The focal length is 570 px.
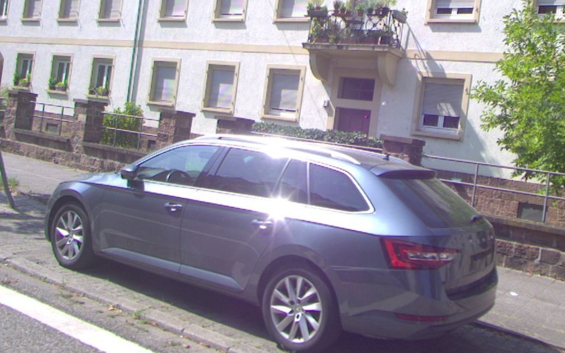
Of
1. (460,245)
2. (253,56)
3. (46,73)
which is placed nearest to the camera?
(460,245)

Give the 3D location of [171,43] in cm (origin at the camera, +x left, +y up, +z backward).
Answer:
(397, 463, -2106)

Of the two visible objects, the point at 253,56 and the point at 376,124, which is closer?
the point at 376,124

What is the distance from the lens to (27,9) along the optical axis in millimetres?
26943

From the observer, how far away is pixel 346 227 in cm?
402

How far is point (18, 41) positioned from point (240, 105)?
13686mm

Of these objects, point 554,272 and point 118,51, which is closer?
point 554,272

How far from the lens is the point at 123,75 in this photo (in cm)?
2258

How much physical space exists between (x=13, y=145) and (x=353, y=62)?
928cm

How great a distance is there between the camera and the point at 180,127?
1214 centimetres

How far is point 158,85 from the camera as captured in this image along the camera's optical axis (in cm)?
2162

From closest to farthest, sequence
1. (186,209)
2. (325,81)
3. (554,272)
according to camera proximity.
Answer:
1. (186,209)
2. (554,272)
3. (325,81)

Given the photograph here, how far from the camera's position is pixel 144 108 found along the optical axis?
2179 cm

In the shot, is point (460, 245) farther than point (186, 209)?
No

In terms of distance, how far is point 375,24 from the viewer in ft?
51.4

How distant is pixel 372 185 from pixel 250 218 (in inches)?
40.3

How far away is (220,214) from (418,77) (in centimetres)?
1167

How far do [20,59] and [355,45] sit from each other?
18207 mm

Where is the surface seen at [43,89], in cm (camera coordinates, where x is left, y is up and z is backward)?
(1014, 361, -2566)

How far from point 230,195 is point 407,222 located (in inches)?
60.2

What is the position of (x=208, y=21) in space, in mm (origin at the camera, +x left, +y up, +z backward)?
(2501, 5187, -19982)

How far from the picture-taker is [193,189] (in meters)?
5.01

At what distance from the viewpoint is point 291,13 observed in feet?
59.3
